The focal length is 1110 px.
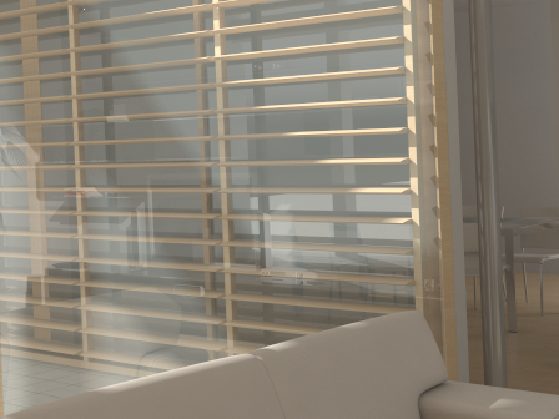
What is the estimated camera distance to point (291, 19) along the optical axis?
15.5ft

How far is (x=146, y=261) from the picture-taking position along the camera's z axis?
4.19 metres

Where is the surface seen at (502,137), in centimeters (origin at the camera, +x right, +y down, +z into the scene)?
(227, -73, 1114)

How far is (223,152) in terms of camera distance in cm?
447

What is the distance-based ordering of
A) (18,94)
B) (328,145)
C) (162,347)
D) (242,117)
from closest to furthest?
(18,94) < (162,347) < (242,117) < (328,145)

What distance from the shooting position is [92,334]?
4.02 metres

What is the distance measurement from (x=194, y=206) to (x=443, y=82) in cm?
180

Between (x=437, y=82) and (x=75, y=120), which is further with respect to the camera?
(x=437, y=82)

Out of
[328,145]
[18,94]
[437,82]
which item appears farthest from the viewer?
[437,82]

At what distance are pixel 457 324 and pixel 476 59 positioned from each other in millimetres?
1398

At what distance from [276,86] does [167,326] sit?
112 centimetres

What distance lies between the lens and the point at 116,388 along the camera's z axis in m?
3.12

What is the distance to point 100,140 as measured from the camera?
13.2ft

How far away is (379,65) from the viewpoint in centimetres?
519

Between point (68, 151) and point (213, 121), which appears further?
point (213, 121)

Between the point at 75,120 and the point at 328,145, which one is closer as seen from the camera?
the point at 75,120

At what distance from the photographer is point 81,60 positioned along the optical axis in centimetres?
395

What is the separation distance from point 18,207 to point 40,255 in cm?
19

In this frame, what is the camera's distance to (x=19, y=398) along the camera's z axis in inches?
150

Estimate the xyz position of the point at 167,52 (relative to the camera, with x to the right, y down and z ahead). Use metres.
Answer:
(-0.43, -0.60, 4.24)

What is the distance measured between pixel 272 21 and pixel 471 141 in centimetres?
705

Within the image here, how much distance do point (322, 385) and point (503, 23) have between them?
8.09m

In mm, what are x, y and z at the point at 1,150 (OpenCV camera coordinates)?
(-914, -199, 3730)
